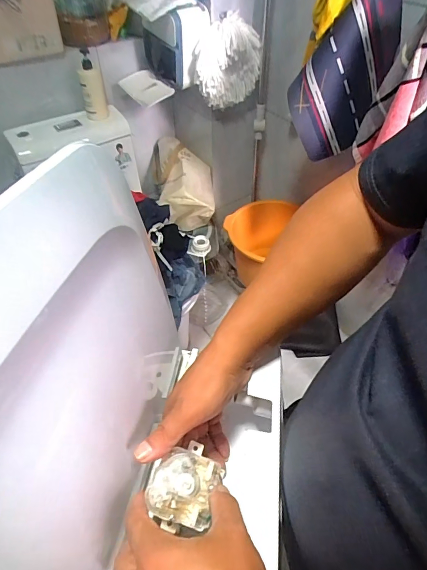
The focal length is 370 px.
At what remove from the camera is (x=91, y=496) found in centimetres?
35.2

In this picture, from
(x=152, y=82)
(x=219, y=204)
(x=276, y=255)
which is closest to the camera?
(x=276, y=255)

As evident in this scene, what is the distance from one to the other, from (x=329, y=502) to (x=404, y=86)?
0.722m

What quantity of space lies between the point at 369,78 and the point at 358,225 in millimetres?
633

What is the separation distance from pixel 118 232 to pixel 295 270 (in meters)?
0.173

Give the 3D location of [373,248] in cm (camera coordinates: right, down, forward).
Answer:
(15.5, -3.5, 35.9)

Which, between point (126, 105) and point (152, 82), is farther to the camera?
point (126, 105)

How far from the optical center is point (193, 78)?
3.324 feet

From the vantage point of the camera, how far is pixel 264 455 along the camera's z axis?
0.397 m

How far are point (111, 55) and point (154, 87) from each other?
0.442ft

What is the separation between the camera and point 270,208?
52.96 inches

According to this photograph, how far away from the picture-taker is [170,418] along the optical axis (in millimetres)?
339

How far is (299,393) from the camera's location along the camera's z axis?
52.71 inches

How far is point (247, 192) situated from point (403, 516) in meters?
1.348

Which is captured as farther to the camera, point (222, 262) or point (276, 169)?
point (222, 262)

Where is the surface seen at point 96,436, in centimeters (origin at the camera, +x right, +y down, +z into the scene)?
(-11.4, 14.7, 35.9)

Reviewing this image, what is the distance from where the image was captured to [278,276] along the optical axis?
0.369 meters

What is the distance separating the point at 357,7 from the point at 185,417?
809 mm

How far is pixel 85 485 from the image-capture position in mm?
346

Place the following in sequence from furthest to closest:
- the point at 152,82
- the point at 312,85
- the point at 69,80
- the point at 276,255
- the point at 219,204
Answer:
1. the point at 219,204
2. the point at 152,82
3. the point at 69,80
4. the point at 312,85
5. the point at 276,255

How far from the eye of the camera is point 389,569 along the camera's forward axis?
0.706 ft

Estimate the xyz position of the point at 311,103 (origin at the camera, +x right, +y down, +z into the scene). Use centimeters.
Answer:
(22.1, -41.0, 84.1)

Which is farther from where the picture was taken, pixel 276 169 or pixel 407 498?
pixel 276 169
